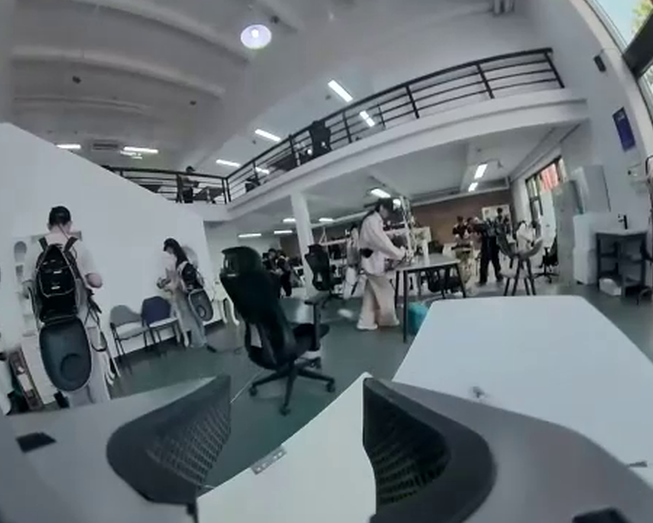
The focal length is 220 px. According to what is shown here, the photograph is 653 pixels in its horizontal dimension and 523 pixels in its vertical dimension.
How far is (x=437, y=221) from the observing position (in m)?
6.632

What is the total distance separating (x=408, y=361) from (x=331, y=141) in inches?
189.77

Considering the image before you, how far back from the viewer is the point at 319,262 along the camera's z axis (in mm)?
3710

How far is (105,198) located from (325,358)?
3.716 metres

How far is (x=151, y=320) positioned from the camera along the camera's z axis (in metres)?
2.492

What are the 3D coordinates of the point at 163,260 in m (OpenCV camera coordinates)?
(-2.606, -0.042, 2.961)

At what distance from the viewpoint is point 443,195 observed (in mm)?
6339

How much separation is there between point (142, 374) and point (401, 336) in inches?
116.74

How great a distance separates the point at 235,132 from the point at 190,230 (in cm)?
369.6

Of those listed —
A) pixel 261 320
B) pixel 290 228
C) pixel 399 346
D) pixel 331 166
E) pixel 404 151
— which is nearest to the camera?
pixel 261 320

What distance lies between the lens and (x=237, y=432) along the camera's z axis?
42.72 inches

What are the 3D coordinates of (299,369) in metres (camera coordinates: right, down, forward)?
(-0.194, 0.842, 1.587)

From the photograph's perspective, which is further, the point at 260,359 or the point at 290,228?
the point at 290,228

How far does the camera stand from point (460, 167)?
4.803 meters

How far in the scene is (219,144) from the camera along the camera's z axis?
19.388 ft

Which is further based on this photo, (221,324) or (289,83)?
(289,83)

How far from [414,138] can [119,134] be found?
842.7 cm

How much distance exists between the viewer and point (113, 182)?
233.8 centimetres

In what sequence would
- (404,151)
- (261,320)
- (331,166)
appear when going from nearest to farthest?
1. (261,320)
2. (404,151)
3. (331,166)

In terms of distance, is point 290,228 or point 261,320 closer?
point 261,320

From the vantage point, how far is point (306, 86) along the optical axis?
13.837ft

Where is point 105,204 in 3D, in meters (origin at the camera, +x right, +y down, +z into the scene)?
(-3.149, -0.902, 2.212)

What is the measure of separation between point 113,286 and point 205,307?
142.3cm
